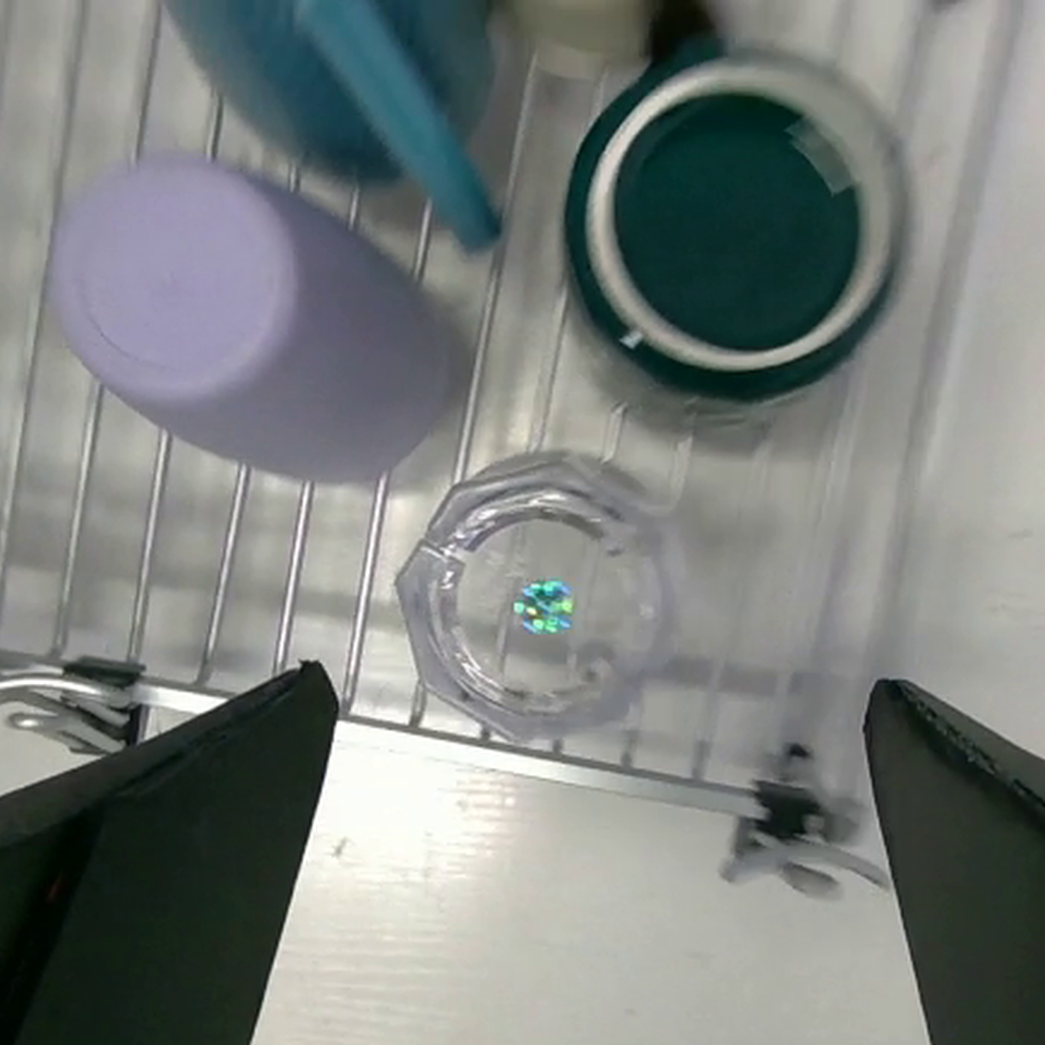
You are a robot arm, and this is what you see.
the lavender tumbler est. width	6 centimetres
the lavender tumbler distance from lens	19 centimetres
